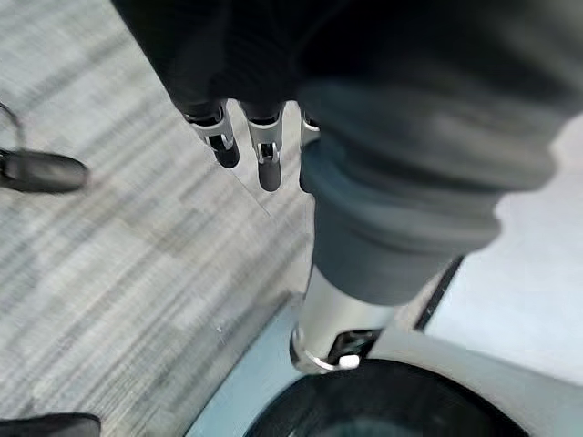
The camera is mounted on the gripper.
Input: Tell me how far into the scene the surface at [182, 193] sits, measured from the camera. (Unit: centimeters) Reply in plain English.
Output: It's about 59.5 cm away.
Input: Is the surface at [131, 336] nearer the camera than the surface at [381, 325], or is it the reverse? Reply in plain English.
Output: Closer: the surface at [381, 325]
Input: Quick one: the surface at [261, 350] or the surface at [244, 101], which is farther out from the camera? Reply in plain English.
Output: I think the surface at [261, 350].
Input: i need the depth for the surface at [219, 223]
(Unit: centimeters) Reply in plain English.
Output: Somewhere near 63.1 cm.
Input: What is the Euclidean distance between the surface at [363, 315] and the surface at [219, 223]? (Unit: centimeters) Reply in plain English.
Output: Somewhere around 56.8 cm.
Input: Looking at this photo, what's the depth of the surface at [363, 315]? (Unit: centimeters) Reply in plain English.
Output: Estimated at 10.1 cm.
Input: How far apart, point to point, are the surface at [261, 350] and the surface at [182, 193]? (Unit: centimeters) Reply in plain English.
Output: I get 35.9 cm.
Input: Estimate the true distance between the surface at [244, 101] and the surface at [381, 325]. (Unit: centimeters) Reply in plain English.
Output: I'd say 9.0 cm.
